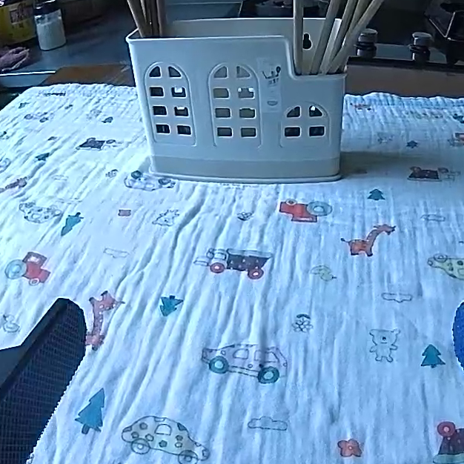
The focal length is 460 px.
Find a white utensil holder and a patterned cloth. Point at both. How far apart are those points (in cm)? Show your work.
White utensil holder: at (224, 107), depth ≈ 39.9 cm
Patterned cloth: at (269, 444), depth ≈ 21.9 cm
Offset across the image ≈ 21.0 cm
Depth offset = 39.9 − 21.9 = 18.0 cm
Distance = √(offset across the image² + depth offset²) = √(21.0² + 18.0²) = 27.7 cm
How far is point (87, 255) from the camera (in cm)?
35.0
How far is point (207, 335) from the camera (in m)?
0.284
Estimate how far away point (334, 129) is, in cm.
41.0
